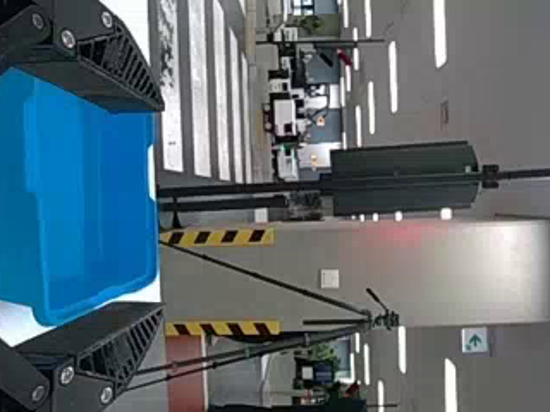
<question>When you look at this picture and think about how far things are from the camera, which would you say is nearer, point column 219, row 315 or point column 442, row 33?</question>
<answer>point column 219, row 315</answer>
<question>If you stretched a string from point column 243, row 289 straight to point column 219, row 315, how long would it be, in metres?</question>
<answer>approximately 0.25 m</answer>
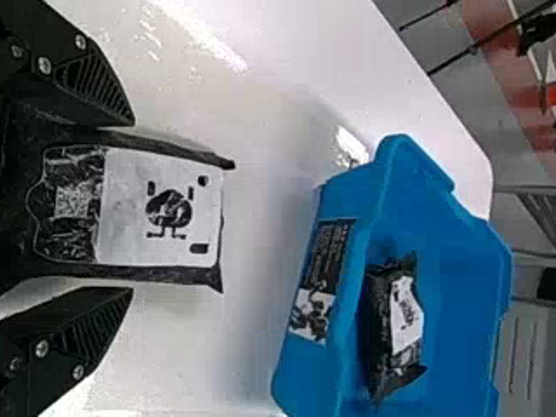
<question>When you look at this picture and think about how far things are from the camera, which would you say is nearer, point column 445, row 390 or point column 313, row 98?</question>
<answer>point column 313, row 98</answer>
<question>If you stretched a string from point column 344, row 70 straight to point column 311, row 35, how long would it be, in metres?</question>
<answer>approximately 0.05 m</answer>
